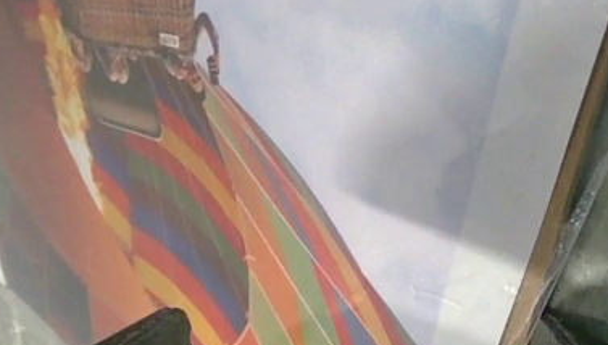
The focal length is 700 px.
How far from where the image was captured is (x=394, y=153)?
156 mm

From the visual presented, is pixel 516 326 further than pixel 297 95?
No

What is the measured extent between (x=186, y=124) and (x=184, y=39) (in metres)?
0.03

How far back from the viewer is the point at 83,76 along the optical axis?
25.3cm

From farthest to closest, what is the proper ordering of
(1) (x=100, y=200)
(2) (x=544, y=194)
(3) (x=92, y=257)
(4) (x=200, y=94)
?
(3) (x=92, y=257) → (1) (x=100, y=200) → (4) (x=200, y=94) → (2) (x=544, y=194)

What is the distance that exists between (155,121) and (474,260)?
0.12m

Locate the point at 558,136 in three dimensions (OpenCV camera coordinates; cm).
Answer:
(4.7, -0.7, 12.6)

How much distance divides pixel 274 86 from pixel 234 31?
0.02m

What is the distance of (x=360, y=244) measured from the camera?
17.6 centimetres

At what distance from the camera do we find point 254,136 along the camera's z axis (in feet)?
0.63

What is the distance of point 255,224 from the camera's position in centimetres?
20.8

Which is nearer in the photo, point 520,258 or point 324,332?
point 520,258

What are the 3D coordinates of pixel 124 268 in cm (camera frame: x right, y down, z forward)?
(-7.1, 3.9, 28.9)

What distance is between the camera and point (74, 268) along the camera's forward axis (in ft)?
1.09

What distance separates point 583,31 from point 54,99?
0.21 meters

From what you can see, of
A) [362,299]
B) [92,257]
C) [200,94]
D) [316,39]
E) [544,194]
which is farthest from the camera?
[92,257]

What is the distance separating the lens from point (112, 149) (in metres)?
0.26

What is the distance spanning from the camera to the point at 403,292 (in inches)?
6.72

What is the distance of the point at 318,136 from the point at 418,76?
0.121 feet

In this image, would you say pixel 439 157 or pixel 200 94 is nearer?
pixel 439 157

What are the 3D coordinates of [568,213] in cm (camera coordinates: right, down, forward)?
(5.1, 0.8, 13.1)

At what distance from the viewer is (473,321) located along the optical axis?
0.16 metres

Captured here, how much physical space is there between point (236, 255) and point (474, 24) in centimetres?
11.8
